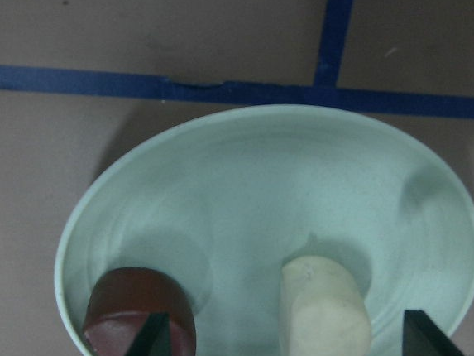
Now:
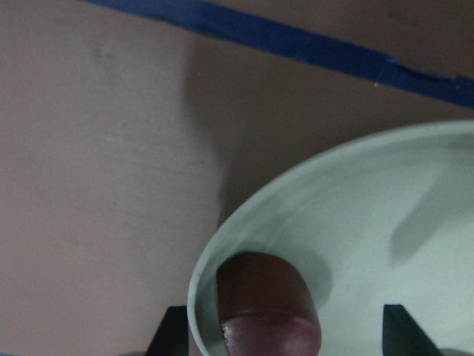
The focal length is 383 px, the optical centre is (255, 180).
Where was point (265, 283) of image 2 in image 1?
[126, 291]
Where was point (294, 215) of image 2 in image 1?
[145, 226]
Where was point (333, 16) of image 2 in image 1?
[105, 55]
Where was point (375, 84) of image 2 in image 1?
[163, 101]
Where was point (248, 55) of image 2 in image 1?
[51, 99]
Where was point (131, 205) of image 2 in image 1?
[7, 246]
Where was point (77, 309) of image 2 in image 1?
out of view
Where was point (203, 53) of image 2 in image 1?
[15, 104]
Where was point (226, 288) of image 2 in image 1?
[93, 302]
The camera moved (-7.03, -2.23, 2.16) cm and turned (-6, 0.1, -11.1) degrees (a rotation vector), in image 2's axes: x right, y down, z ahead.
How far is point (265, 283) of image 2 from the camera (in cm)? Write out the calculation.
Same point in image 1: (126, 291)
Lens distortion: small
With the camera's turn undone = (126, 291) rotated by (6, -0.1, 11.1) degrees = (113, 223)
Disparity in x = 113 - 265 = -152 px
Pixels from centre = 113 - 255 = -142 px
Depth = (focal length × move right - pixels from centre × move ahead) / disparity = (383 × (-7.03) - (-142) × 2.16) / (-152) = (-2692.49 - (-306.72)) / (-152) = -2385.77 / (-152) = 15.7 cm
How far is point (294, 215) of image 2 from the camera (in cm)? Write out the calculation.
Same point in image 1: (145, 226)
Lens distortion: small
With the camera's turn undone = (145, 226) rotated by (6, -0.1, 11.1) degrees = (142, 164)
Disparity in x = 142 - 294 = -152 px
Pixels from centre = 142 - 255 = -113 px
Depth = (focal length × move right - pixels from centre × move ahead) / disparity = (383 × (-7.03) - (-113) × 2.16) / (-152) = (-2692.49 - (-244.08)) / (-152) = -2448.41 / (-152) = 16.1 cm
